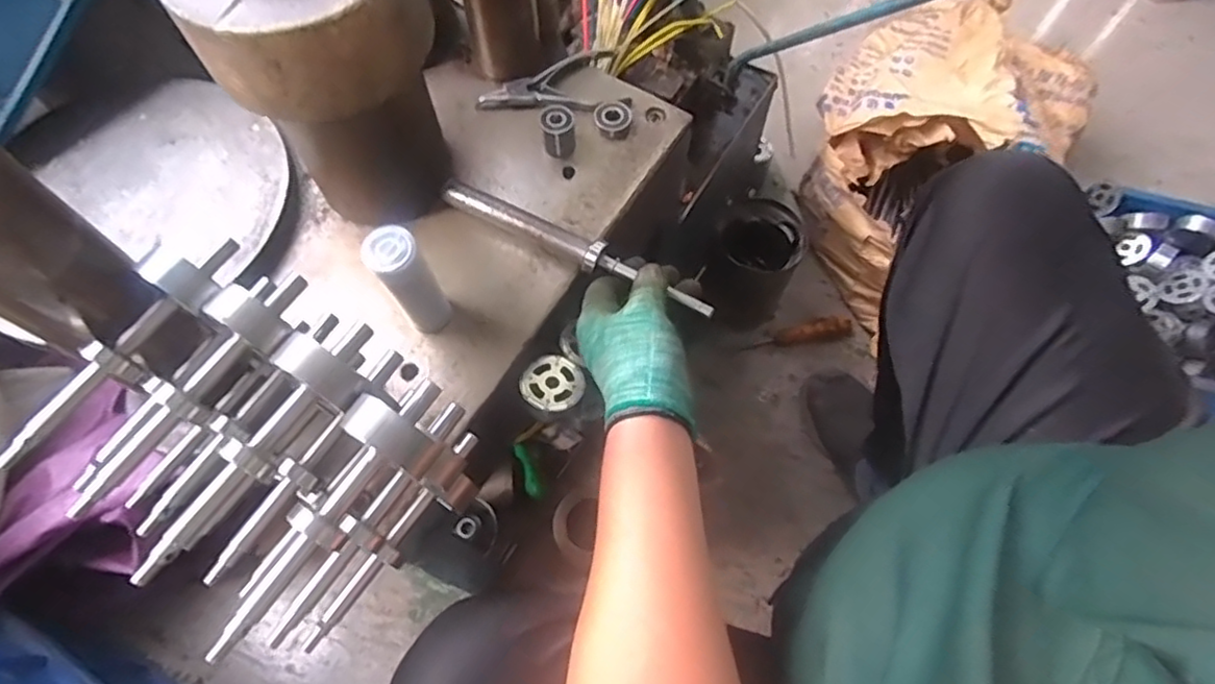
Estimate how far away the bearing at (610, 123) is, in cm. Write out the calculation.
Edges: (594, 120), (632, 120)
Real size ~ 3.5 cm
Size in pixels = 632 - 594 = 38 px
Focal length ~ 670 px
Distance = focal length * real size / size in pixels = 670 * 3.5 / 38 = 61.7 cm
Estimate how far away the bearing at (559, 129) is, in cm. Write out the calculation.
Edges: (554, 105), (564, 159)
Real size ~ 4.9 cm
Size in pixels = sqrt((564 - 554)**2 + (159 - 105)**2) = 55 px
Distance = focal length * real size / size in pixels = 670 * 4.9 / 55 = 59.7 cm
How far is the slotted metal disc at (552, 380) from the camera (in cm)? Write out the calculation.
Edges: (518, 385), (586, 385)
Real size ~ 5.5 cm
Size in pixels = 586 - 518 = 68 px
Distance = focal length * real size / size in pixels = 670 * 5.5 / 68 = 54.2 cm
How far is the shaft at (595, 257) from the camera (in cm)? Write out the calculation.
Edges: (442, 195), (715, 309)
Real size ~ 24.1 cm
Size in pixels = sqrt((715 - 442)**2 + (309 - 195)**2) = 296 px
Distance = focal length * real size / size in pixels = 670 * 24.1 / 296 = 54.6 cm
